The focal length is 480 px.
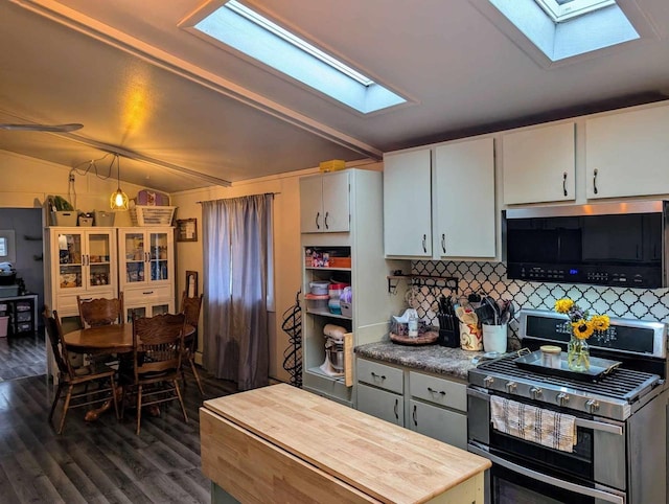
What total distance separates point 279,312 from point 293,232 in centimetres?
85

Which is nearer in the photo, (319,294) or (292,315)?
(319,294)

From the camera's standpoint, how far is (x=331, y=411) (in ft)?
6.64

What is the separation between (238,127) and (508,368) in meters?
2.51

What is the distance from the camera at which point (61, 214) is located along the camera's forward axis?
5555 millimetres

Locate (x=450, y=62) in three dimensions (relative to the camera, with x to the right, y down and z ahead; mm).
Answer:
(559, -918, 2320)

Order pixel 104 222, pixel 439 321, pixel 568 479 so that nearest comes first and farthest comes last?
1. pixel 568 479
2. pixel 439 321
3. pixel 104 222

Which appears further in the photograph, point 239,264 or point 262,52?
point 239,264

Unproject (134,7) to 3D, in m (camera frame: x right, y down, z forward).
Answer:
(-0.95, -1.16, 2.27)

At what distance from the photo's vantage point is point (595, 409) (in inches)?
79.5

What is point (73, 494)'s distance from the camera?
307 centimetres

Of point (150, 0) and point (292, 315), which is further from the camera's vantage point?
point (292, 315)

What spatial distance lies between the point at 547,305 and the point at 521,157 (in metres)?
0.91

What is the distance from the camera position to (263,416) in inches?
78.1

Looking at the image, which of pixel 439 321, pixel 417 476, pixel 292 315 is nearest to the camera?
pixel 417 476

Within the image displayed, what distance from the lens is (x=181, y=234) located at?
645 cm

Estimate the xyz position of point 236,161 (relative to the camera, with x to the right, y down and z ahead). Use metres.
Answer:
(-0.93, -0.86, 4.55)

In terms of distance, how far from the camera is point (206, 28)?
93.8 inches

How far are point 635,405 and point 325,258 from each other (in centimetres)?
217

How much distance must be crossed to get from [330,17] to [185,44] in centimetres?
89

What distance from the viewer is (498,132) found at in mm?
2811

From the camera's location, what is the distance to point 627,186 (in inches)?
88.7

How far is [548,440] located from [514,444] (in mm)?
197
